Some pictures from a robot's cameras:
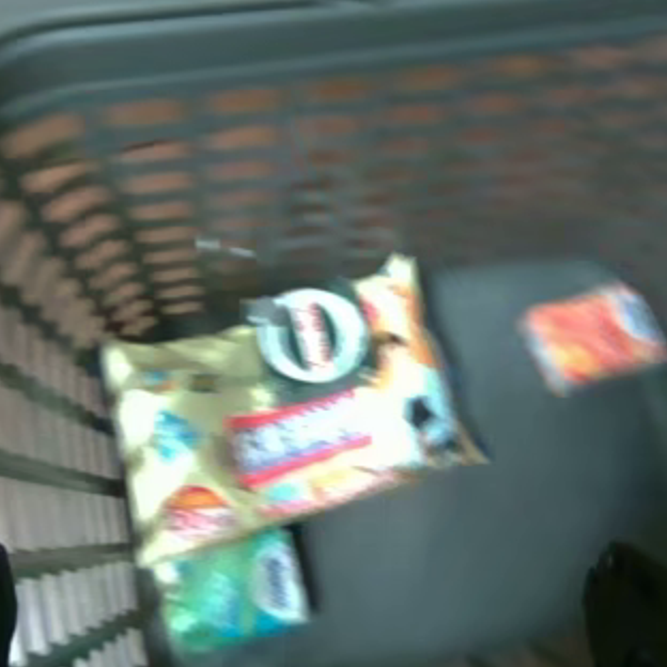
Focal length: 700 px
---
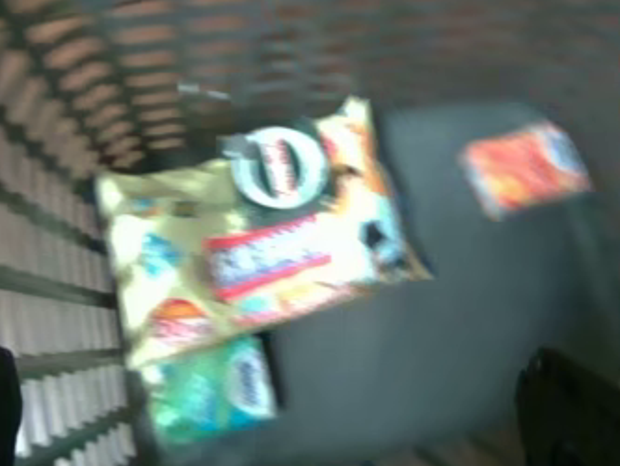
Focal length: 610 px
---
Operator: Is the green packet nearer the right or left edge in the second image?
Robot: left
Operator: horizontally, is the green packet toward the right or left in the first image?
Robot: left
